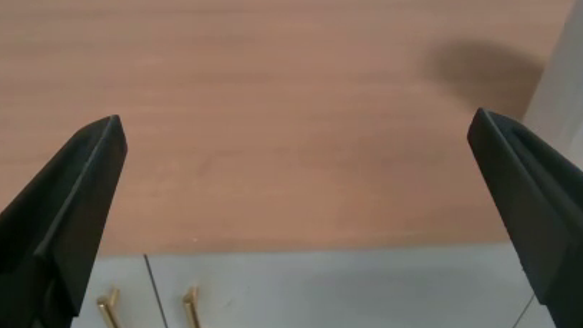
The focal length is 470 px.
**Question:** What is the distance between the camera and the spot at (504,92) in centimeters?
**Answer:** 56.3 cm

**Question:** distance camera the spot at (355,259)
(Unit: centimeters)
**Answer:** 42.1 cm

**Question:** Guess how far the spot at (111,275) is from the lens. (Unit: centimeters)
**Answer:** 40.9 cm

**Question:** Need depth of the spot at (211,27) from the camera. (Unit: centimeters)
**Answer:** 68.0 cm

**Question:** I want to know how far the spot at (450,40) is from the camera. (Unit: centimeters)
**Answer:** 66.6 cm

